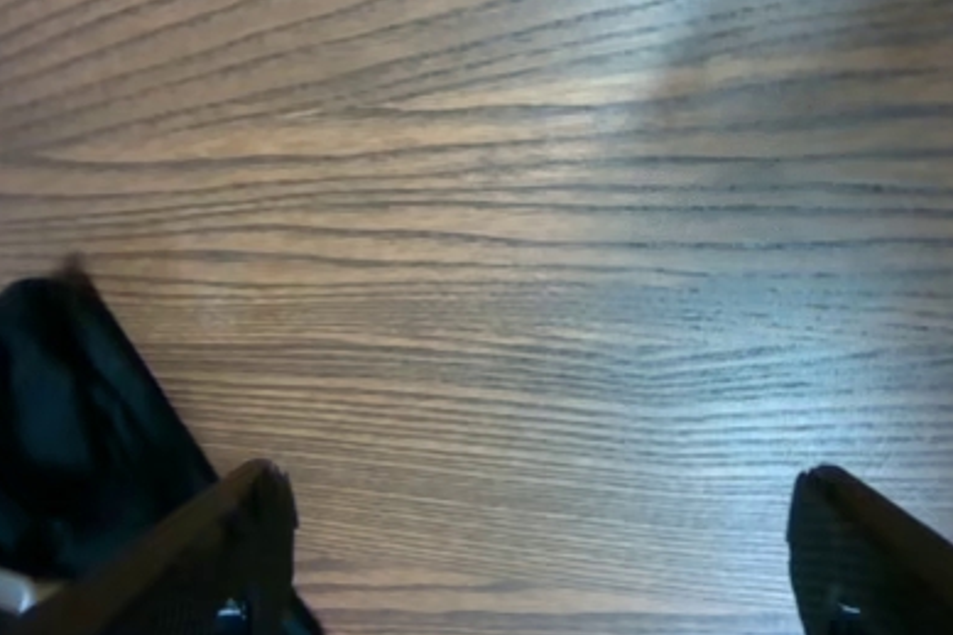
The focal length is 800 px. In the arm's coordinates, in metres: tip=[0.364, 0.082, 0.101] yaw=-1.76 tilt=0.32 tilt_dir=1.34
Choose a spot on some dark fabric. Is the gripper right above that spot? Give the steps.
Dark fabric: pixel (15, 459)
Spot straight below the gripper: (686, 186)
Error right in the image: about -0.216 m
Error up in the image: about -0.118 m
Image right, in the arm's axes = (cos(yaw), sin(yaw)) = (cos(-1.76), sin(-1.76)) = (-0.188, -0.982)
Image up, in the arm's axes = (-sin(yaw), cos(yaw)) = (0.982, -0.188)
Move = error right * image right + error up * image up = -0.216 * (-0.188, -0.982) + (-0.118) * (0.982, -0.188) = (-0.075, 0.234) m
Target = tip + move = (0.364, 0.082) + (-0.075, 0.234) = (0.289, 0.316) m
Distance to move = sqrt((-0.075)^2 + 0.234^2) = 0.246 m
Lined up (within 0.02 m)? 0.246 >= 0.02, so no
